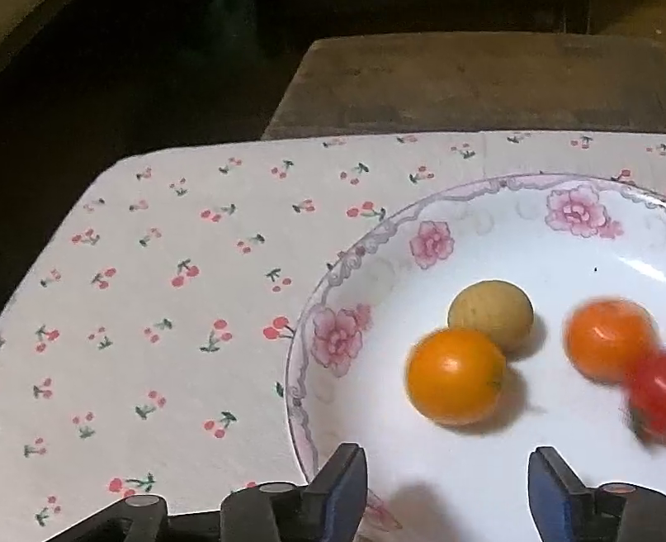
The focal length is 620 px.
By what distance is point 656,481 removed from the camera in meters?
0.18

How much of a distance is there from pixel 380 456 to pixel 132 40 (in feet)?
1.82

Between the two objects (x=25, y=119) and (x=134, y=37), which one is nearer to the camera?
(x=25, y=119)

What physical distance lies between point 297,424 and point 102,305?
153 mm

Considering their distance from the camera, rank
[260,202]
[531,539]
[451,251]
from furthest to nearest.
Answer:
[260,202] → [451,251] → [531,539]

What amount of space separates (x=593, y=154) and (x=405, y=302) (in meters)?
0.14

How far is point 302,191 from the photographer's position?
33.1 cm

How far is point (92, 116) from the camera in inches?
20.67

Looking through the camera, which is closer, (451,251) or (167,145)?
(451,251)

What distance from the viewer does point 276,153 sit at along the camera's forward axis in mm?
355

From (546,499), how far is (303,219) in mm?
219

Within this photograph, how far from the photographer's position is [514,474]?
0.20m

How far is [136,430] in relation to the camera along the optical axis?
242 millimetres

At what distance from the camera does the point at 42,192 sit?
44.5 cm

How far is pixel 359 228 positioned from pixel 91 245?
155 millimetres

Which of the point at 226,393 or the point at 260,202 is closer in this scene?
the point at 226,393

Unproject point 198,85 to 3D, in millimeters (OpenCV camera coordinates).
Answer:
(-185, -245, 785)

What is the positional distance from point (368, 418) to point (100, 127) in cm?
44.2

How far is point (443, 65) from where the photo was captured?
0.43 meters

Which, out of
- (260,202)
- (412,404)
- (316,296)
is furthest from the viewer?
(260,202)

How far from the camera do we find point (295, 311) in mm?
273

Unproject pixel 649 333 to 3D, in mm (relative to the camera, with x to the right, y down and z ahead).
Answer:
(111, 21, 196)

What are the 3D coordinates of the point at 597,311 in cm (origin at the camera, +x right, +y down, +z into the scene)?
(9.4, 1.4, 20.5)
